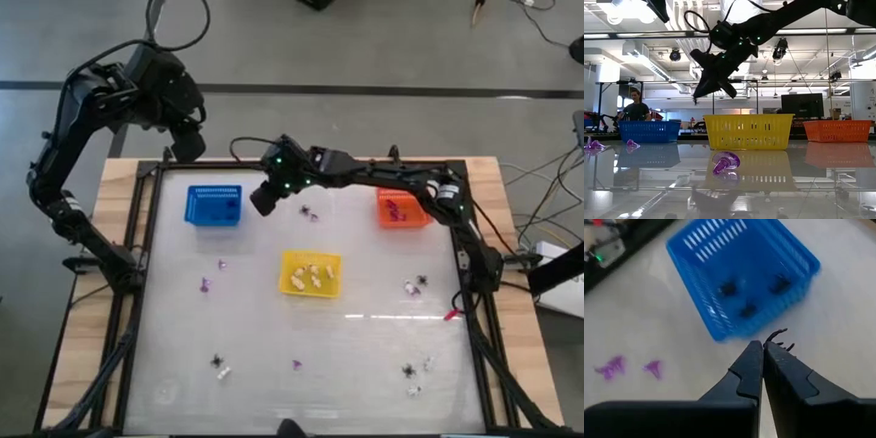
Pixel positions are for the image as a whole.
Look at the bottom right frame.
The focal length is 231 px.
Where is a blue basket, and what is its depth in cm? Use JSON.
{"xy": [744, 267], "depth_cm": 28.3}
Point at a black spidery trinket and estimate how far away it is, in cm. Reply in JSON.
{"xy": [771, 335], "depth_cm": 24.3}
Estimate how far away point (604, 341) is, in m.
0.34
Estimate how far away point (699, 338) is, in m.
0.28
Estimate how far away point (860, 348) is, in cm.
20.9
